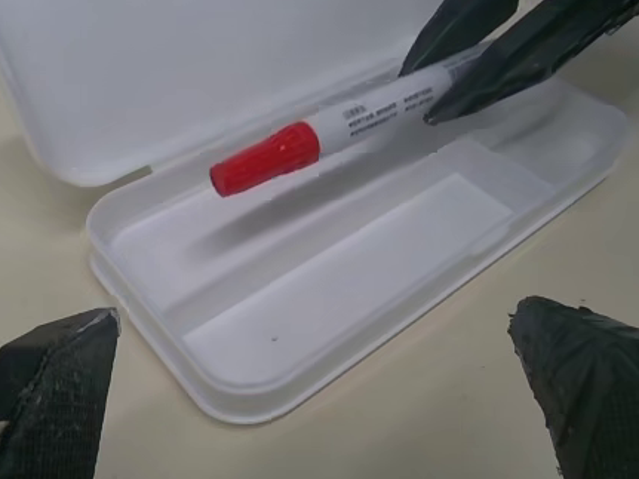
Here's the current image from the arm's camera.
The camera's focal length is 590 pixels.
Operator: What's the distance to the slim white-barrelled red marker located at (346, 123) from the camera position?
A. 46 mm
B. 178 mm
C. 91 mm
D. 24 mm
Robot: B. 178 mm
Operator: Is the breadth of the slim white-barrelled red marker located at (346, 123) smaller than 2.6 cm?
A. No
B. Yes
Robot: B. Yes
